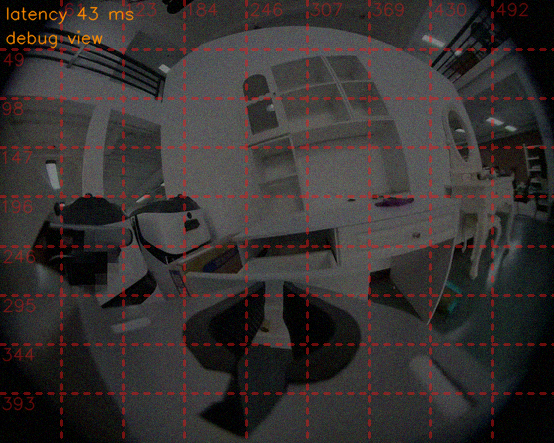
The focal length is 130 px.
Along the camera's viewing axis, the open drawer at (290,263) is 499 millimetres out.
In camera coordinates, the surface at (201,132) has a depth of 1075 millimetres.
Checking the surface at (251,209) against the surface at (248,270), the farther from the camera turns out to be the surface at (251,209).
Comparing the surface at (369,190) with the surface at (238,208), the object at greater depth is the surface at (238,208).
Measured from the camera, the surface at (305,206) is 774 millimetres away.
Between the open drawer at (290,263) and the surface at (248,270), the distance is 170 millimetres.
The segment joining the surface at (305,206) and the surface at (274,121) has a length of 564 millimetres.
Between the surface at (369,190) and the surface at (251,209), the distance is 940 millimetres.
